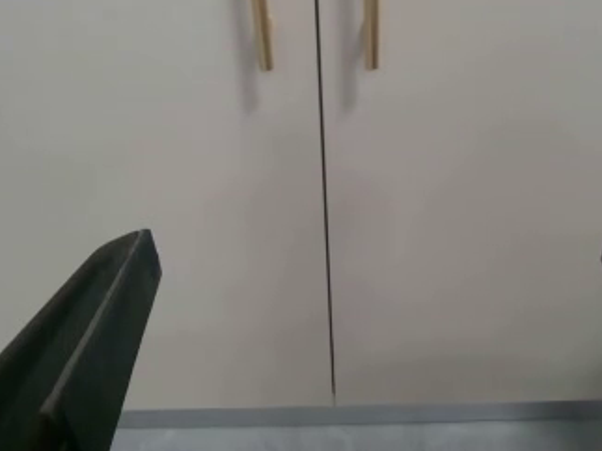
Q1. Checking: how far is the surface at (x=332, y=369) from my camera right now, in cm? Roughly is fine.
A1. Approx. 71 centimeters.

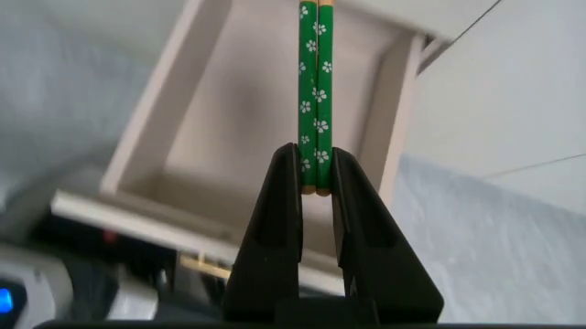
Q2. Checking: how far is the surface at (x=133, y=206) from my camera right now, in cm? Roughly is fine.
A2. Approx. 35 centimeters.

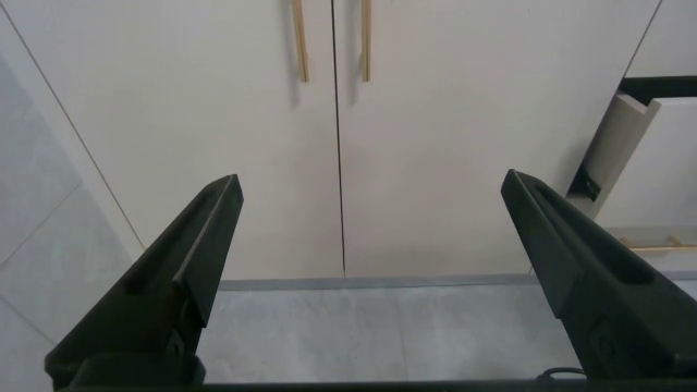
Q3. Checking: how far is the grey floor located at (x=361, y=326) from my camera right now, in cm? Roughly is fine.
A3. Approx. 79 centimeters.

